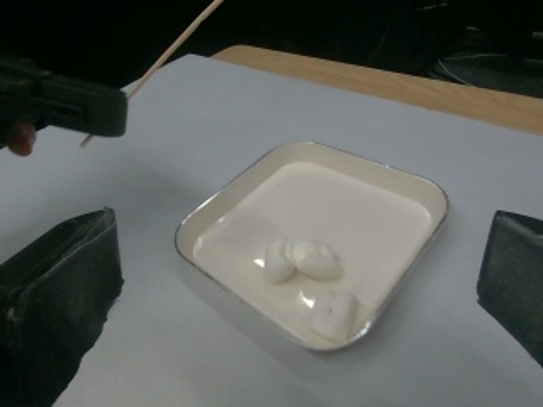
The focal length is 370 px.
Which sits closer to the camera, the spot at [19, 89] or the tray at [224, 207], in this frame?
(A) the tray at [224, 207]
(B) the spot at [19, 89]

(B)

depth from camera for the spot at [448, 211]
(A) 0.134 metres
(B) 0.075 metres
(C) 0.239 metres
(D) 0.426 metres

(C)

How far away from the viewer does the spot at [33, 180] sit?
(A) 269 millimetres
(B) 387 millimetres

(B)

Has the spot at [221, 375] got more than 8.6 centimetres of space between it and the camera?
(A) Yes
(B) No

(A)

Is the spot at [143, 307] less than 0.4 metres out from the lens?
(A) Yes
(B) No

(A)

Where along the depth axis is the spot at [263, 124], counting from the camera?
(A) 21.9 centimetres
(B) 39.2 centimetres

(B)

